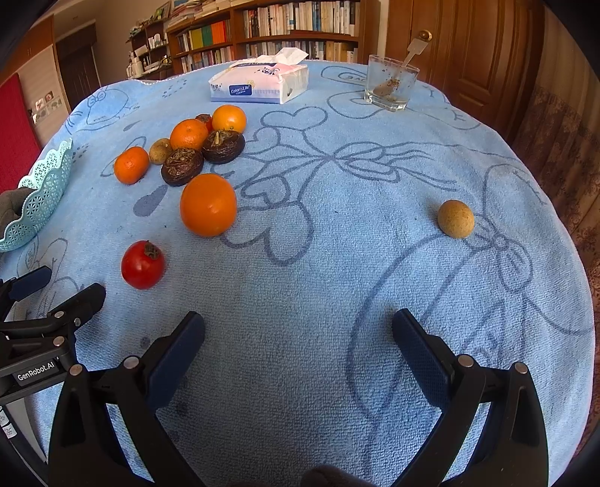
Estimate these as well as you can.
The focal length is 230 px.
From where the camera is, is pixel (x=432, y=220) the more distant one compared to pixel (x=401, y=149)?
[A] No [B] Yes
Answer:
[A] No
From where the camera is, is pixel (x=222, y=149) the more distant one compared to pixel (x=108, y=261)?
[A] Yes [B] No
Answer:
[A] Yes
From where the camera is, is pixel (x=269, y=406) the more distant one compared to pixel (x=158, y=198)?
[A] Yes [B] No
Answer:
[B] No
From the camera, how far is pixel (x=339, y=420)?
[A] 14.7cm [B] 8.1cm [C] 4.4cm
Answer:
[B] 8.1cm
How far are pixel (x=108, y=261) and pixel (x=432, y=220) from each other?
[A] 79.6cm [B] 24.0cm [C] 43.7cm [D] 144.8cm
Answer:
[B] 24.0cm
